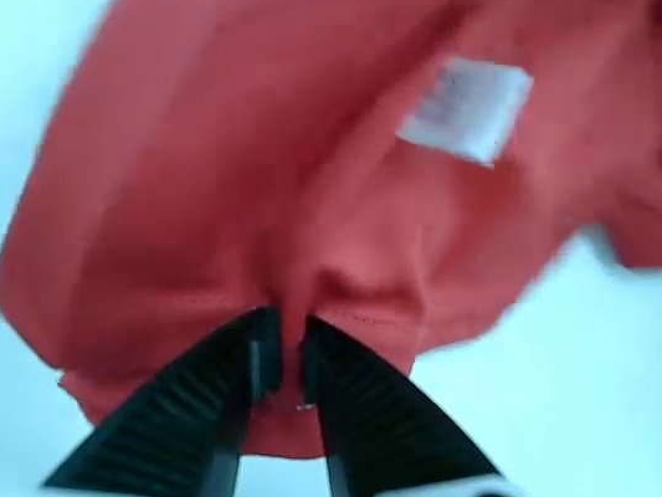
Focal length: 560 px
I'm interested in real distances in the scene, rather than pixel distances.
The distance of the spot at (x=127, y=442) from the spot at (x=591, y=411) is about 18.7 cm.
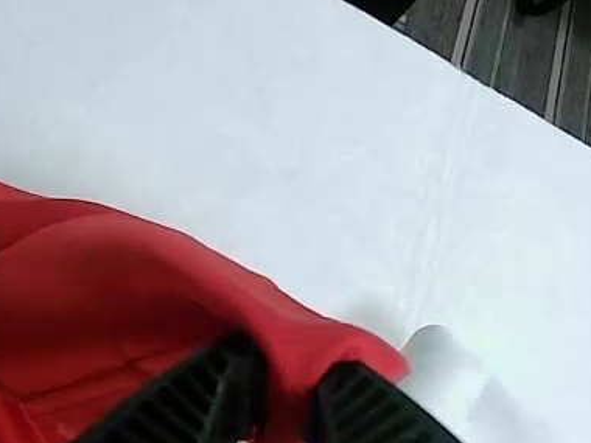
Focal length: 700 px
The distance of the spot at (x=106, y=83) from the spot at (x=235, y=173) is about 6.4 cm.
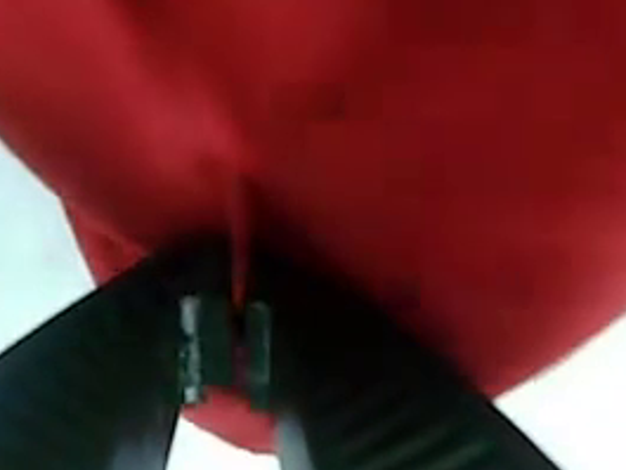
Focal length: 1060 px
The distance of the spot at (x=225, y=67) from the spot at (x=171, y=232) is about 2.2 cm.
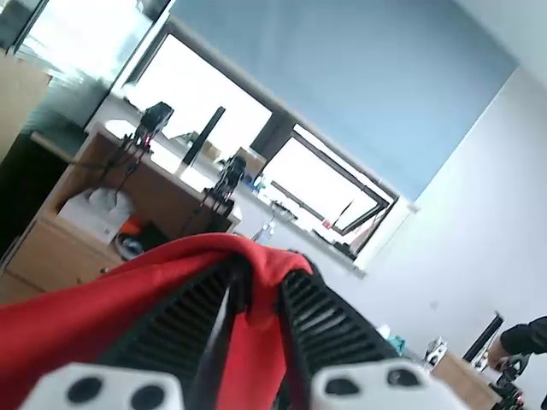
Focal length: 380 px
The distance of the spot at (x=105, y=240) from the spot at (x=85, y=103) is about 105.3 cm.
